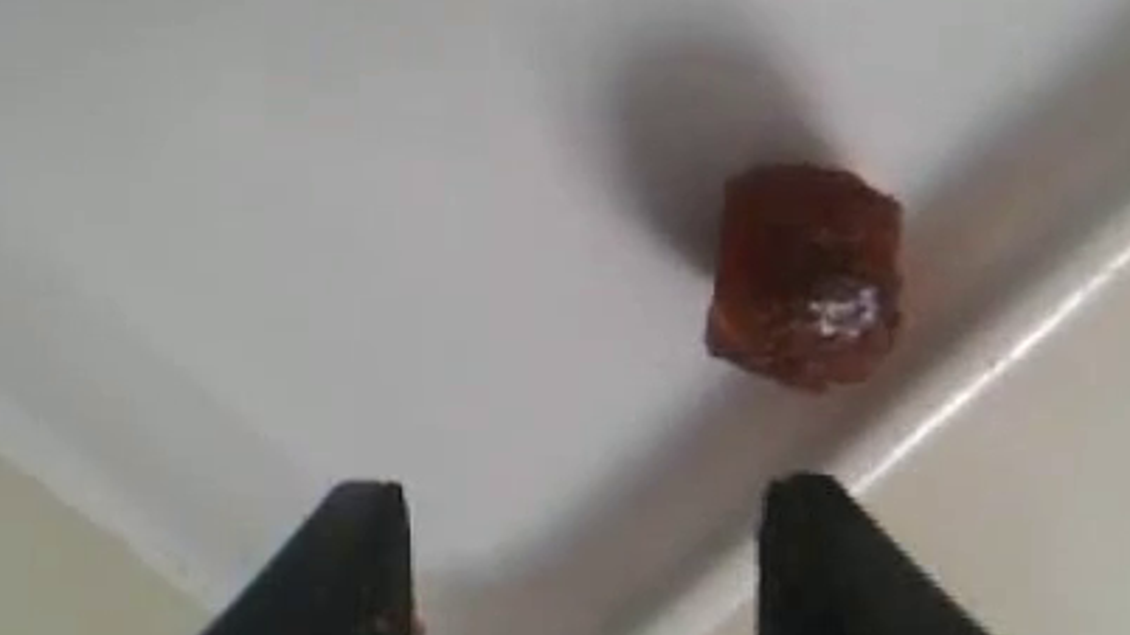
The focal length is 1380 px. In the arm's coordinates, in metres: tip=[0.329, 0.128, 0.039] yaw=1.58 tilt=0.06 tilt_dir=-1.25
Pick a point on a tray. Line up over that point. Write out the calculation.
Tray: at (251, 4)
Going straight down, the gripper lands at: (606, 311)
Error right in the picture ~ -0.042 m
Error up in the picture ~ 0.036 m
Picture right, in the arm's axes = (cos(yaw), sin(yaw)) = (cos(1.58), sin(1.58)) = (-0.009, 1.000)
Picture up, in the arm's axes = (-sin(yaw), cos(yaw)) = (-1.000, -0.009)
Move = error right * picture right + error up * picture up = -0.042 * (-0.009, 1.000) + 0.036 * (-1.000, -0.009) = (-0.036, -0.042) m
Target = tip + move = (0.329, 0.128) + (-0.036, -0.042) = (0.293, 0.086) m
Distance to move = sqrt((-0.036)**2 + (-0.042)**2) = 0.055 m
Already lined up (within 0.02 m)? 0.055 >= 0.02, so no
